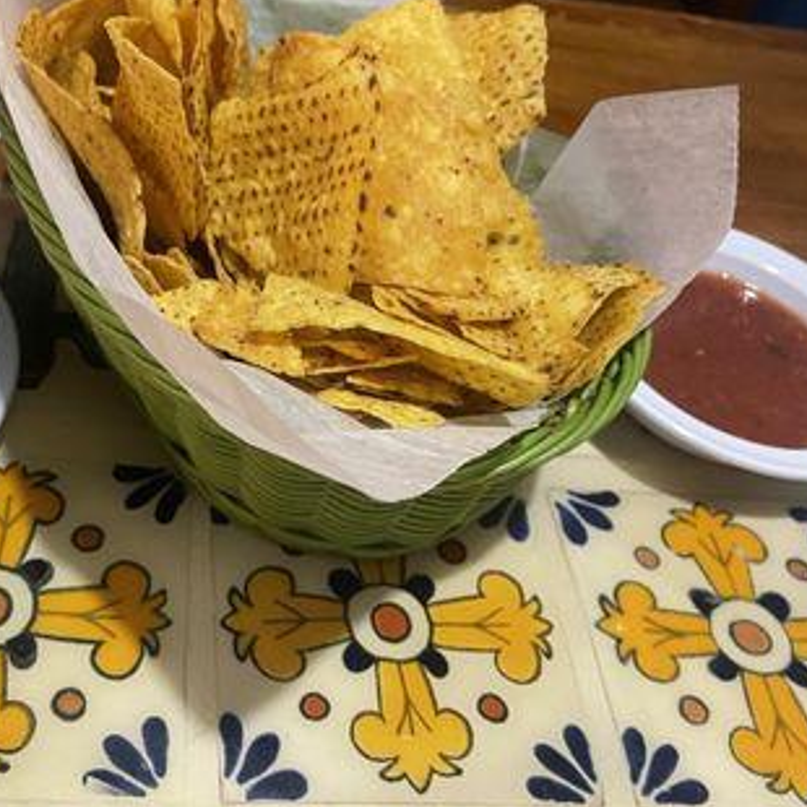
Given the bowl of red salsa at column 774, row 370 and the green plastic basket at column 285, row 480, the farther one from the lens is the bowl of red salsa.
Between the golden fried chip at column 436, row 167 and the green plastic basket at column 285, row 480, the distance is 10.0 cm.
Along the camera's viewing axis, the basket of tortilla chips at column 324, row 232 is 44.4 cm out.
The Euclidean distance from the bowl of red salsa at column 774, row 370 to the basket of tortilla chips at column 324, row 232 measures 17.0 cm.
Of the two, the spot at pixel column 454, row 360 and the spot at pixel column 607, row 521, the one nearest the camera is the spot at pixel column 454, row 360.
